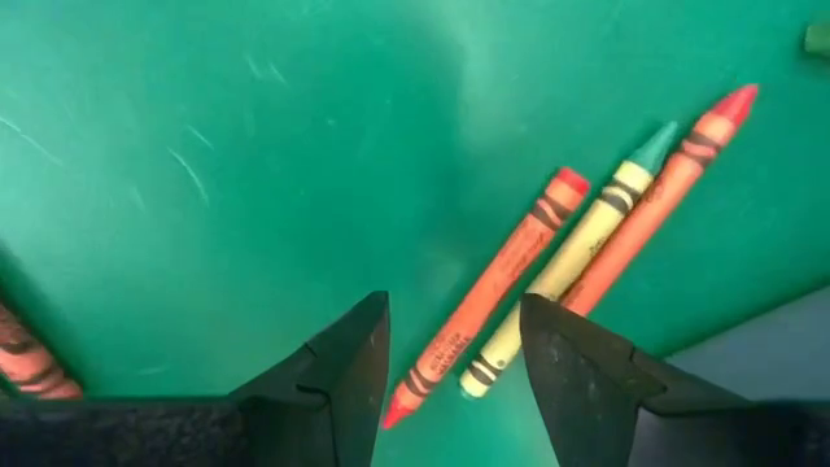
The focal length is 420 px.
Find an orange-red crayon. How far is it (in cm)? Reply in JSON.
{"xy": [566, 190], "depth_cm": 10.5}
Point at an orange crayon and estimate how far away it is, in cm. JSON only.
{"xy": [30, 367], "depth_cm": 10.8}
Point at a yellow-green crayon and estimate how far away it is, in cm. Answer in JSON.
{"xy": [638, 169], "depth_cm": 10.4}
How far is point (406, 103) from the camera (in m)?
0.099
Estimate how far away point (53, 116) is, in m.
0.093
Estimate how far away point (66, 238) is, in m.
0.103
